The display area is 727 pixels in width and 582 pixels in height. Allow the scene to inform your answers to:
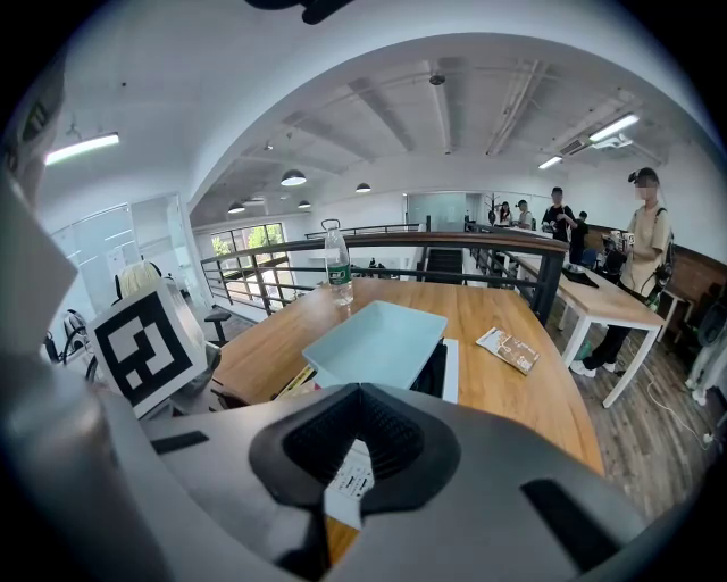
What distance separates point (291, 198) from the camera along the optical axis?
17.699 ft

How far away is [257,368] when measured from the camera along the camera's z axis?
0.389 metres

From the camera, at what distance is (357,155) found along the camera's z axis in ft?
13.273

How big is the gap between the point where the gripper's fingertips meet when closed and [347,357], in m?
0.163

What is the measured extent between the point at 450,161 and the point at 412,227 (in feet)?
7.743

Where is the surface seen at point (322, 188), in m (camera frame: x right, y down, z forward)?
(-1.500, -3.938, 5.516)

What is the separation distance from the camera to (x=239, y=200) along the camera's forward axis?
4021 mm

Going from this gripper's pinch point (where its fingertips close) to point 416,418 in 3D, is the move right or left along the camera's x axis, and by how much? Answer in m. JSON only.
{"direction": "right", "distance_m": 0.030}

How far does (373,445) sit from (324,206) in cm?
702.3

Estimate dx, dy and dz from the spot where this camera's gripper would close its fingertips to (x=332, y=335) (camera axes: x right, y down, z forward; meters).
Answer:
(-0.044, 0.011, 0.165)

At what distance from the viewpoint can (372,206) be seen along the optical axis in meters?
5.492

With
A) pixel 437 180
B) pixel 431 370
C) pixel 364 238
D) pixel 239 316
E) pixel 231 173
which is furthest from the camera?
pixel 437 180

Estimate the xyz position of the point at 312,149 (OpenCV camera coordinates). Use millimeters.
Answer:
(-1258, -3674, 3406)

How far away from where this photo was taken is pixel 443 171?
13.512 ft

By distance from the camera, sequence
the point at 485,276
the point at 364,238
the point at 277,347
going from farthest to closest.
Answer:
the point at 364,238 > the point at 485,276 > the point at 277,347

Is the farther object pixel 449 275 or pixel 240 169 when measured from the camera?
pixel 240 169

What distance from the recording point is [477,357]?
35.1 cm

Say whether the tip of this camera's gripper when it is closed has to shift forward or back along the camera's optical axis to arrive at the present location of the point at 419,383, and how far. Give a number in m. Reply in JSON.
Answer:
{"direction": "forward", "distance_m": 0.131}

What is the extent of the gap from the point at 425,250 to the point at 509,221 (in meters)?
2.405

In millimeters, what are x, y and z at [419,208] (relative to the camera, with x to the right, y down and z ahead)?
(1899, -2970, 5247)

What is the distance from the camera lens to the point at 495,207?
294.2cm

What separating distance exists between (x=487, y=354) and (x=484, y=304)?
0.287 metres

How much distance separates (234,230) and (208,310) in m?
3.095

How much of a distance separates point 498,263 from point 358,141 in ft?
14.120

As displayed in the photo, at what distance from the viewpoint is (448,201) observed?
15.900 ft

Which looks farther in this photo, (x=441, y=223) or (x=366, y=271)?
(x=441, y=223)

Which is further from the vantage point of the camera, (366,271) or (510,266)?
(510,266)
